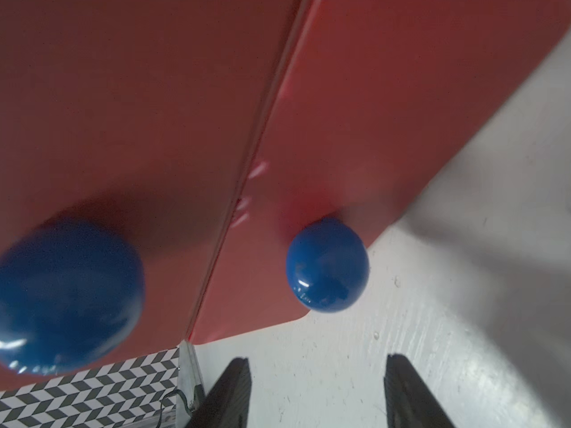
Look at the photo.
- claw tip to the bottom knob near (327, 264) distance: 30 mm.
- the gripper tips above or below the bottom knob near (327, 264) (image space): Below.
